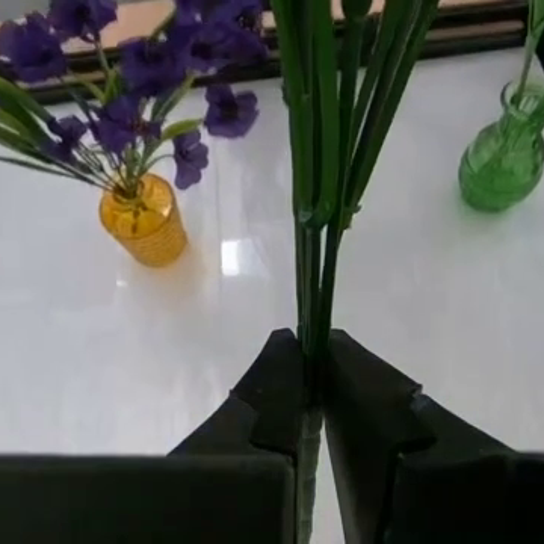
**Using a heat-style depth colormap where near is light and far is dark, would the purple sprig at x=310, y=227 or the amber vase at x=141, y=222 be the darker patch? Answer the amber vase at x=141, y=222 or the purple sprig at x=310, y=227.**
the amber vase

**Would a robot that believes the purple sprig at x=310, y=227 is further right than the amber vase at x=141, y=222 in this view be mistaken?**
no

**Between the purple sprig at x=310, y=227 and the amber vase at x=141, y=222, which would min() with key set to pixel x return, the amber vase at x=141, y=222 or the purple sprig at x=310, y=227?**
the amber vase

